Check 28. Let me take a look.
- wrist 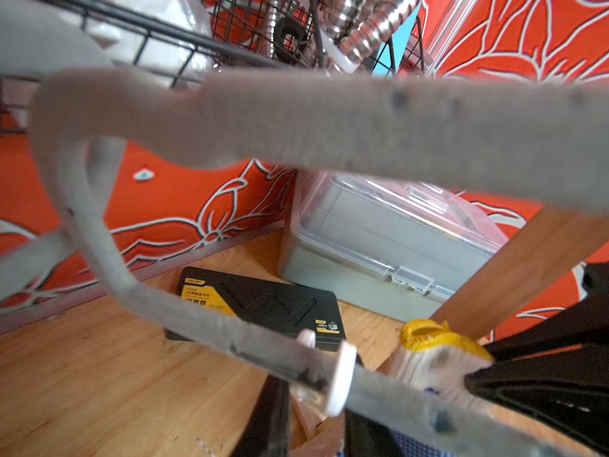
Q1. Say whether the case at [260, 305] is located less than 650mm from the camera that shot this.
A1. yes

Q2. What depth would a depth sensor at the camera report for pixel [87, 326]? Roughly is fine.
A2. 290mm

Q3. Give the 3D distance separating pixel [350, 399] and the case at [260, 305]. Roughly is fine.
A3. 310mm

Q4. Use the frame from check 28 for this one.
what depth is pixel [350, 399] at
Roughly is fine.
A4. 72mm

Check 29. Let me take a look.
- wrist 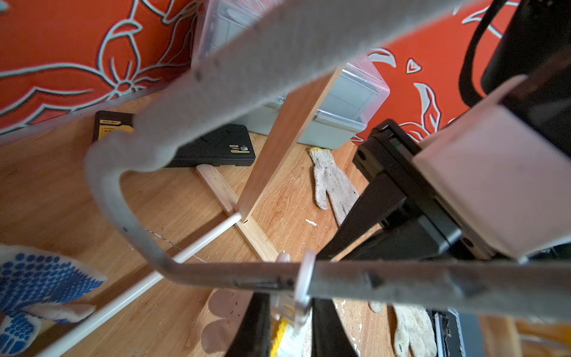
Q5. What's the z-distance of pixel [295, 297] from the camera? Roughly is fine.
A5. 75mm

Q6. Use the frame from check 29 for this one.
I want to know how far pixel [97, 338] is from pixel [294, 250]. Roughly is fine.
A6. 266mm

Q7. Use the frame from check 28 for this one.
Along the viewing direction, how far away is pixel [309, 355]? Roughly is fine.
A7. 80mm

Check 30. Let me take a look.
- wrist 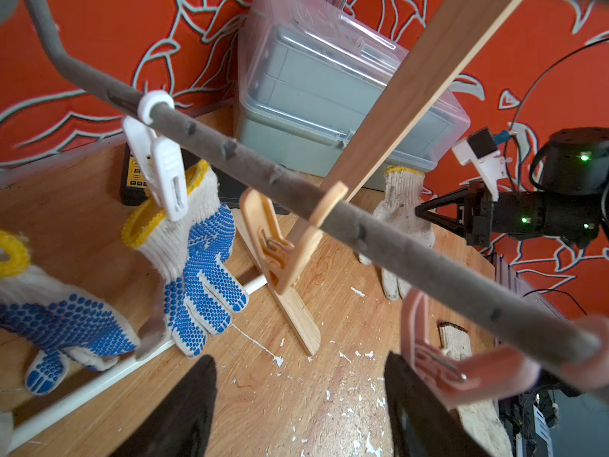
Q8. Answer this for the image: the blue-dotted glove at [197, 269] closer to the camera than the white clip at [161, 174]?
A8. no

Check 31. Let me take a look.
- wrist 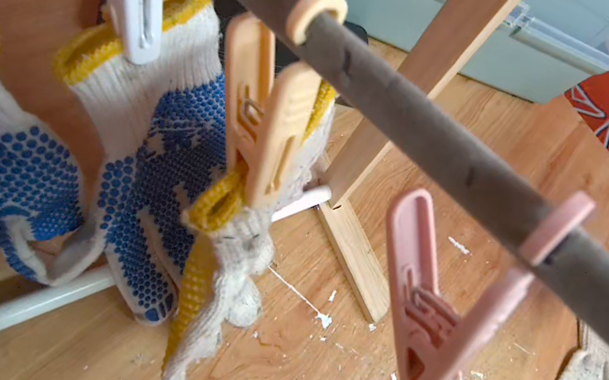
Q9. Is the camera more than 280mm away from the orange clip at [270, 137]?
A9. no

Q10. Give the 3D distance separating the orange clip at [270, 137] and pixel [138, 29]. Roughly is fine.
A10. 86mm

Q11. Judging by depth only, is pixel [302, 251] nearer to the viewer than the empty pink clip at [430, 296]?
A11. no

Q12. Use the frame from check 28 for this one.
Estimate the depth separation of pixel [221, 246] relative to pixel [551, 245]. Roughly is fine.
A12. 332mm

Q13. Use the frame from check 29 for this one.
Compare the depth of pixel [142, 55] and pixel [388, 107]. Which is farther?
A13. pixel [388, 107]

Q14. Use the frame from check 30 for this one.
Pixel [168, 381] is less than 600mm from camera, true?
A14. yes

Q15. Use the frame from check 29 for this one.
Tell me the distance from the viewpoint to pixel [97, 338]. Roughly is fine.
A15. 208mm

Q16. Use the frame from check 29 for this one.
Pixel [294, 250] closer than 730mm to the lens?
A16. yes

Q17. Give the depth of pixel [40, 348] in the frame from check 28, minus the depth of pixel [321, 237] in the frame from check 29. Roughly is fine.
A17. -151mm

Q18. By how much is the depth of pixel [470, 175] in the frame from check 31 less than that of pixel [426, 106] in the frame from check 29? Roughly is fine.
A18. 519mm

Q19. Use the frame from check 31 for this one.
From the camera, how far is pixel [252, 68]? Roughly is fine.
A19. 130mm

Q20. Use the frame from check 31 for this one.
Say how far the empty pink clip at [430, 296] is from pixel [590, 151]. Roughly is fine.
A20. 658mm

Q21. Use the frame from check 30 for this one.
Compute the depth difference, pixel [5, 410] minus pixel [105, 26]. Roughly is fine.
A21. -76mm

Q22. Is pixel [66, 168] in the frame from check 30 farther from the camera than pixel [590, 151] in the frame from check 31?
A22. no

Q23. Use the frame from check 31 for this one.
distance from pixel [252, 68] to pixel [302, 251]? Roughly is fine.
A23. 271mm

